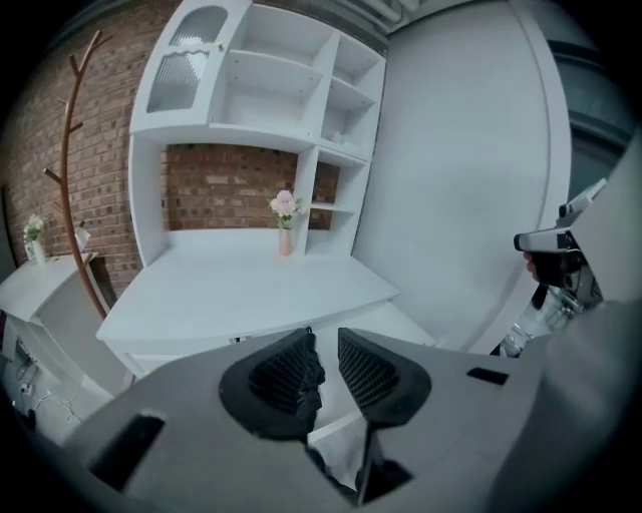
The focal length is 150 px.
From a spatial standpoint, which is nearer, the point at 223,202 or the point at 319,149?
the point at 319,149

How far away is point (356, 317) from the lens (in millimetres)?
570

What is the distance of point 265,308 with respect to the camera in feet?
1.302

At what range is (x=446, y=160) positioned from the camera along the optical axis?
574mm

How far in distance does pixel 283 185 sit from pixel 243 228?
0.335 m

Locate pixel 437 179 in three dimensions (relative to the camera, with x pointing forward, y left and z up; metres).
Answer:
(0.641, -0.618, 0.405)

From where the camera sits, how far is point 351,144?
0.611m

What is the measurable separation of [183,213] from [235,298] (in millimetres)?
634

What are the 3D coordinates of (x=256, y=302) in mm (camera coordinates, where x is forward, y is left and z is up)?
(409, 189, -135)

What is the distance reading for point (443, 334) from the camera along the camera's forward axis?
0.651 metres

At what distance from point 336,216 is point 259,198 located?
0.467m

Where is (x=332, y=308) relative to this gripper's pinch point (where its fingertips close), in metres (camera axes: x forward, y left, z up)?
(0.333, -0.025, -0.105)

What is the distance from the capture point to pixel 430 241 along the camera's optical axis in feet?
2.378

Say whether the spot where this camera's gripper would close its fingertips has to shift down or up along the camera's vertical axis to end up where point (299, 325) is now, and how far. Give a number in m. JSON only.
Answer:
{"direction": "down", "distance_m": 0.131}

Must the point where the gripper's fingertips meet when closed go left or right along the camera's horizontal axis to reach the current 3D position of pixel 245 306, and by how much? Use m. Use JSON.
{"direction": "left", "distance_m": 0.221}

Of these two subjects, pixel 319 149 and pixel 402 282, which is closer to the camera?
pixel 319 149

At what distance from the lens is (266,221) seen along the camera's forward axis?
86.5 cm

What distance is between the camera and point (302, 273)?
0.601m

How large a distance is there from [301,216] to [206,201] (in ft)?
1.745

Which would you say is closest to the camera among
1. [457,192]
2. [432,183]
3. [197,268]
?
[197,268]

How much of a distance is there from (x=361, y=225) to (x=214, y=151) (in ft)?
3.618

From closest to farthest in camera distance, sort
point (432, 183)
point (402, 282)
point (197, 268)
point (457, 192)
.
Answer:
point (197, 268)
point (457, 192)
point (432, 183)
point (402, 282)

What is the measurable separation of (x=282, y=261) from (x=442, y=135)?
1071mm

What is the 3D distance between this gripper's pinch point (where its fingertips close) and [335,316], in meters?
0.352

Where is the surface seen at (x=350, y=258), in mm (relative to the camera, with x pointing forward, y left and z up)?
(826, -160, -13)

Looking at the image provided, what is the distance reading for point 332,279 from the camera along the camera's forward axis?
1.964 ft

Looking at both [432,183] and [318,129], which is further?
[432,183]
